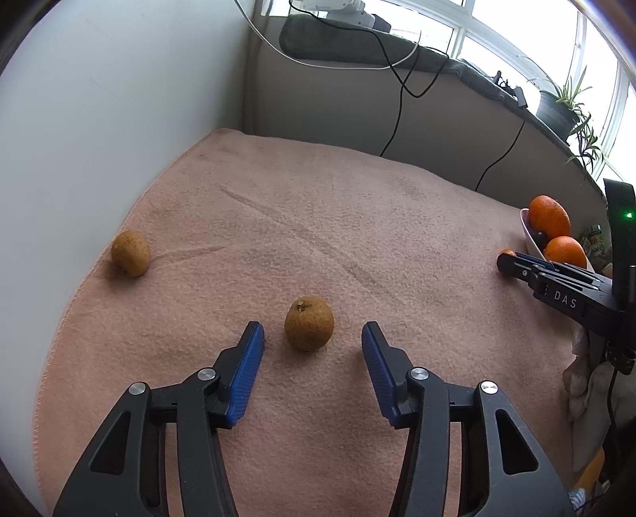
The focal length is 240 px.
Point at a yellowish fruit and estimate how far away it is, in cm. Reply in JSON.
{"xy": [310, 316], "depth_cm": 11.4}
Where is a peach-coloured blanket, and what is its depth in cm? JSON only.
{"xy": [250, 223], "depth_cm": 17.4}
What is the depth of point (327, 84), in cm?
33.5
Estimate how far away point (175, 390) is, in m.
0.07
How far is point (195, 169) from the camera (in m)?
0.21
